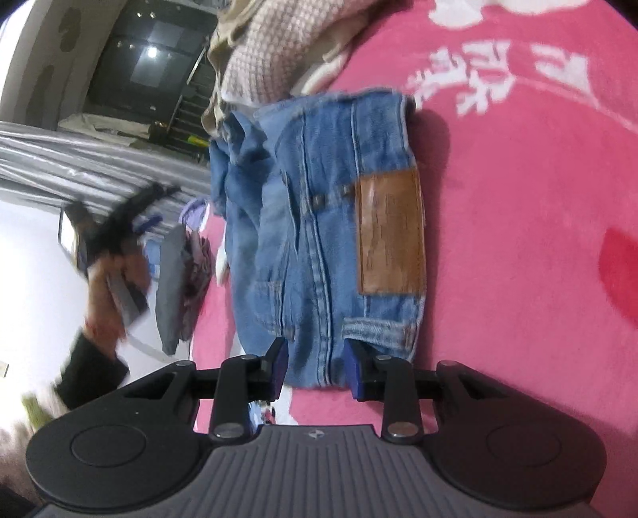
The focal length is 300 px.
From the folded jeans at [326, 222], how far is the pink blanket at [518, 199]? Answer in a sentence.
=> That's roughly 11.2 cm.
Is the folded jeans at [326, 222] nearer the camera than the pink blanket at [518, 199] is? True or false?
=> False.
The point at [167, 224] vs the point at [253, 177], which is nearer the lens? Answer in a sentence.
=> The nearer one is the point at [253, 177].
